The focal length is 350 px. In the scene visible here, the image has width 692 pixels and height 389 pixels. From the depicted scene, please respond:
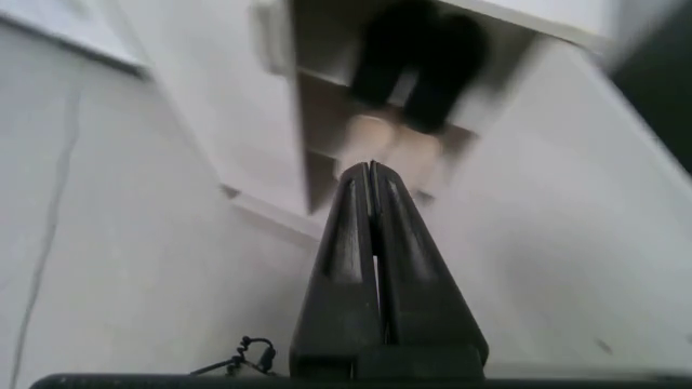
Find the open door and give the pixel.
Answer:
(562,216)

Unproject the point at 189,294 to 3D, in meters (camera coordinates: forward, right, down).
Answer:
(1.050, -0.454, 0.301)

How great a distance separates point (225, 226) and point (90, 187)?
501 mm

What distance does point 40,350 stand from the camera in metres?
1.022

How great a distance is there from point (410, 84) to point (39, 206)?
1287 millimetres

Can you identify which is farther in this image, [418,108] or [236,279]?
[236,279]

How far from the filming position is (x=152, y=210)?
1.137m

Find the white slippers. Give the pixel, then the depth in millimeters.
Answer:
[395, 141], 756 millimeters

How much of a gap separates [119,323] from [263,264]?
0.454 m

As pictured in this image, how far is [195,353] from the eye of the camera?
100.3 cm

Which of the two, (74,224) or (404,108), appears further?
(74,224)

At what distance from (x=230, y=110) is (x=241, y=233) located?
620 millimetres

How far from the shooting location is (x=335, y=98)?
80.0 centimetres

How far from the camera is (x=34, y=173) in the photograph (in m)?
1.212

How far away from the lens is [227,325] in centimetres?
101.7

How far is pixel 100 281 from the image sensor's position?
3.547 feet

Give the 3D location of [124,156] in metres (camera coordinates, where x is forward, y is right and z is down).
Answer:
(1.213, -0.748, -0.128)

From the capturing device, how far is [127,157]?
1212mm

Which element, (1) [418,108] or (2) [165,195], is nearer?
(1) [418,108]
